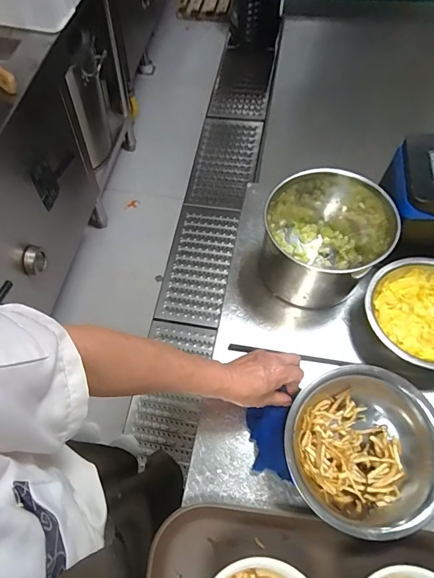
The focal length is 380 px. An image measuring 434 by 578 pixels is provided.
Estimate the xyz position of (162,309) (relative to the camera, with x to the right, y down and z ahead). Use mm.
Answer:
(-236, 104, 1547)

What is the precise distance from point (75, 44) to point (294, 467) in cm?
154.4

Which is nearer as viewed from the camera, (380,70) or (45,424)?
(45,424)

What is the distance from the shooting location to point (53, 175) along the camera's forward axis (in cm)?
105.9

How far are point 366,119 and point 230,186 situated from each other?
658mm

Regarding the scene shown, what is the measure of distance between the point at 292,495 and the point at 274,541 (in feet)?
0.193

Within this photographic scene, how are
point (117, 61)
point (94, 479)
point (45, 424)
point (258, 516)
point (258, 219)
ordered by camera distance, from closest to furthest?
point (45, 424) → point (94, 479) → point (258, 516) → point (258, 219) → point (117, 61)

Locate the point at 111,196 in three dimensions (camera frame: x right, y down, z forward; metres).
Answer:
(-0.516, -0.408, 1.847)

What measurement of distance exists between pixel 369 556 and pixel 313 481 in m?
0.098

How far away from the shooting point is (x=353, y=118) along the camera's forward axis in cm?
162.5

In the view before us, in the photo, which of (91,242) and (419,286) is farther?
(91,242)

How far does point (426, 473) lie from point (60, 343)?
419 mm

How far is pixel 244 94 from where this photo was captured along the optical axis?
2400mm

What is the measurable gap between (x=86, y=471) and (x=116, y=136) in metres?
1.674

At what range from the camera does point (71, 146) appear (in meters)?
1.037

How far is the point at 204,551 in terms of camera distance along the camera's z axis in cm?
41.7

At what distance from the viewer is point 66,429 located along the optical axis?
0.990 feet

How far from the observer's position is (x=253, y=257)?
67.1 centimetres

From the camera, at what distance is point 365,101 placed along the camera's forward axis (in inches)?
61.43

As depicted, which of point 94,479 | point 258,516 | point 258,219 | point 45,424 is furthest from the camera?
point 258,219

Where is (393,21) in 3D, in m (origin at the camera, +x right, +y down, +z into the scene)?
(0.499, -0.754, 1.309)

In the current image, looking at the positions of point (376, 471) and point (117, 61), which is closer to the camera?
point (376, 471)

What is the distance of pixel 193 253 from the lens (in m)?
1.720
